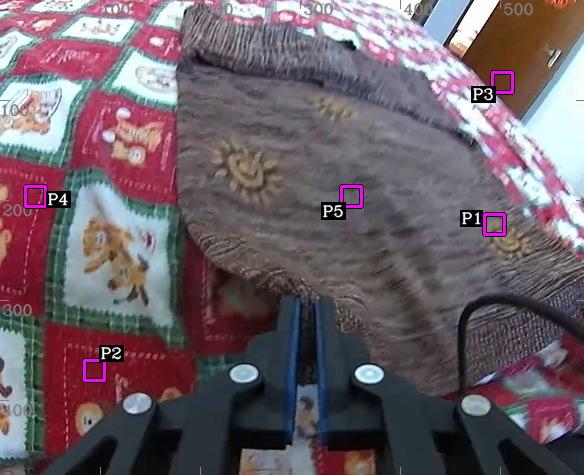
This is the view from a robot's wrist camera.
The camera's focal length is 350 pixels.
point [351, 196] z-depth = 270 millimeters
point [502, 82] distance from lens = 2184 millimeters
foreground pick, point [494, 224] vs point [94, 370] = Point [94, 370]
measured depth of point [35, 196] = 160 millimeters
